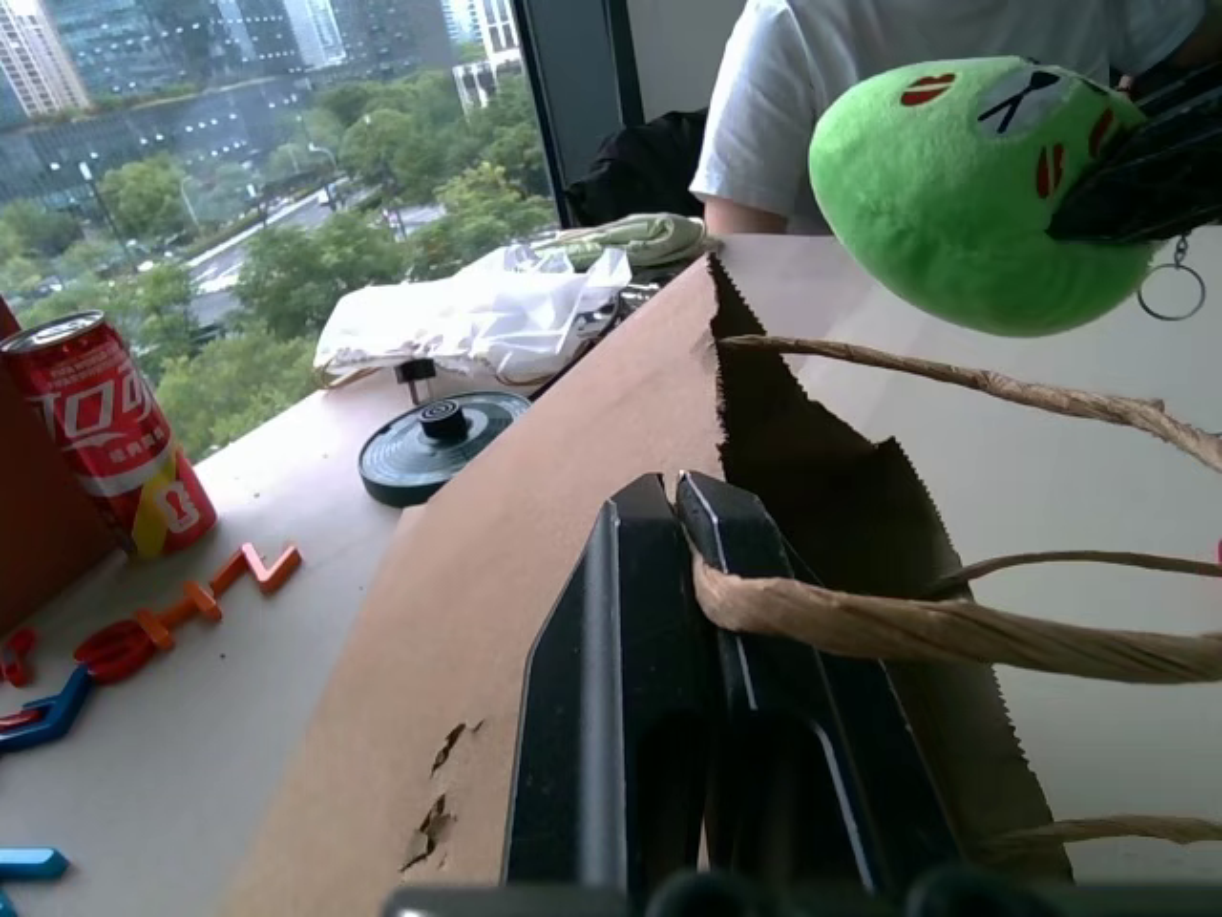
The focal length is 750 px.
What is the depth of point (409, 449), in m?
0.470
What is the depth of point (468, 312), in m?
0.588
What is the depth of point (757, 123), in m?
0.806
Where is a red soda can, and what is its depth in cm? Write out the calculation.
Location: (73, 371)
Edge pixels: (47, 323), (174, 551)
Apparent span = √((174 − 47)² + (551 − 323)²) = 261 px
Physical span ≈ 14.6 cm
Depth = focal length × physical span ÷ apparent span = 750 × 14.6 ÷ 261 = 42.0 cm
